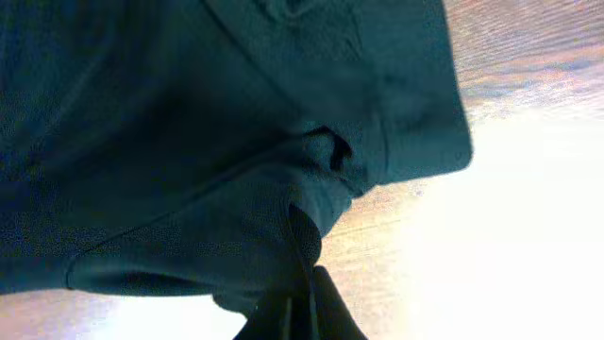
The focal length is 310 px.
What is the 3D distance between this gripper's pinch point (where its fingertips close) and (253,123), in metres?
0.166

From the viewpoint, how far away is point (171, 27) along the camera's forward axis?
0.770ft

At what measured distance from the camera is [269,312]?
6.5 cm

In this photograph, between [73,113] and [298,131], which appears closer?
[298,131]

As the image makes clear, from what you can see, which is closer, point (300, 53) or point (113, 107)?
point (300, 53)

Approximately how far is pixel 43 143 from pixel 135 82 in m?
0.101

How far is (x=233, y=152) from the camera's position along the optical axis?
24.2cm

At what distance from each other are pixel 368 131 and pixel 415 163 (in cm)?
4.3

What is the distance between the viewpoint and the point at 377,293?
266 millimetres

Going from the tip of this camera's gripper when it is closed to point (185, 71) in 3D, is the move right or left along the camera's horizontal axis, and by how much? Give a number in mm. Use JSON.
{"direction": "left", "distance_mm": 90}

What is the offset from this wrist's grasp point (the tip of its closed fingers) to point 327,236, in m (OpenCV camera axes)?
(0.025, 0.024, 0.173)

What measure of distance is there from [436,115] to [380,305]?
0.167 meters

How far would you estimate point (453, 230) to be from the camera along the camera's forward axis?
0.797 feet

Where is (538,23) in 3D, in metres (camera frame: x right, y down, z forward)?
(0.165, -0.101, 0.210)

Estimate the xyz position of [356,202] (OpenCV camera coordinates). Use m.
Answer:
(0.048, 0.028, 0.258)

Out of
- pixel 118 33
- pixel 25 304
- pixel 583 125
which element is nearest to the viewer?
pixel 583 125

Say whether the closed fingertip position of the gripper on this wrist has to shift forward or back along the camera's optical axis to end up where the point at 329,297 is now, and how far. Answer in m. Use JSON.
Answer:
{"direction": "back", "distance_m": 0.024}

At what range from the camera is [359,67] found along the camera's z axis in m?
0.227

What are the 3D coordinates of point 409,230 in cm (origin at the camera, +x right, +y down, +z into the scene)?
(9.0, 5.1, 25.1)

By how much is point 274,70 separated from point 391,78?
8.7 centimetres

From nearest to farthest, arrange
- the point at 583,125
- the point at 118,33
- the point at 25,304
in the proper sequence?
the point at 583,125
the point at 118,33
the point at 25,304

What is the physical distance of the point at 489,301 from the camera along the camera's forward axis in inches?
9.62

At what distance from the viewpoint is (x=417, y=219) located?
24.8cm

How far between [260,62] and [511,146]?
0.645ft

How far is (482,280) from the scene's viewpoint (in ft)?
0.798

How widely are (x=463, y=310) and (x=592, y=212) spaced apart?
0.387 ft

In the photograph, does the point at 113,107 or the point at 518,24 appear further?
the point at 113,107
